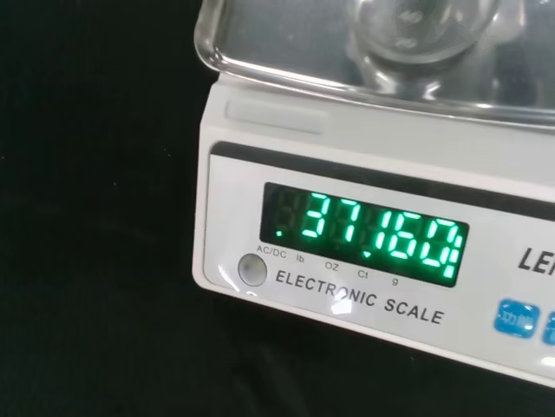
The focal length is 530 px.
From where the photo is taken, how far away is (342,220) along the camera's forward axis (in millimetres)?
204

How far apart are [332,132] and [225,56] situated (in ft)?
0.158

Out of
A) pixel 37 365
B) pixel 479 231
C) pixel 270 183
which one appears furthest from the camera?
pixel 37 365

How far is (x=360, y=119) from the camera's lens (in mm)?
196

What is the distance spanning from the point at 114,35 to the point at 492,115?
0.210 metres

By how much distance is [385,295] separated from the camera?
20.5 centimetres

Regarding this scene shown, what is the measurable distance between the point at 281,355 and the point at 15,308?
144 millimetres

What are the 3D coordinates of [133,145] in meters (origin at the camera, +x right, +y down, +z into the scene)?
(-0.077, -0.034, 0.280)

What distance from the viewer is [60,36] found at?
1.004 feet

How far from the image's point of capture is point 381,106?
194mm

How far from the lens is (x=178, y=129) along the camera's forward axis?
10.83 inches

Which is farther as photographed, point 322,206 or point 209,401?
point 209,401

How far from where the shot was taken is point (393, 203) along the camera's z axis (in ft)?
0.640

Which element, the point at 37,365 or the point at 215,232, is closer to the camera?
the point at 215,232

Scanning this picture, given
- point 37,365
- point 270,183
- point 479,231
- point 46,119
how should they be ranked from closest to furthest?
point 479,231 → point 270,183 → point 37,365 → point 46,119

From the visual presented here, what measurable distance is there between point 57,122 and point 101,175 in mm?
44

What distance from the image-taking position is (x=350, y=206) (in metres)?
0.201

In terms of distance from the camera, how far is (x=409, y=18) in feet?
0.608

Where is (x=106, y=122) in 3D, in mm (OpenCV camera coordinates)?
(-93, -47, 287)

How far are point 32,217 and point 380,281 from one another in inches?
7.51

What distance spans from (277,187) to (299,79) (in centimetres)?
4.2

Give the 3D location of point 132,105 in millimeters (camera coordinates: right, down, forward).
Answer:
(-79, -56, 285)

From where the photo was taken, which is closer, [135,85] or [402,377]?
[402,377]
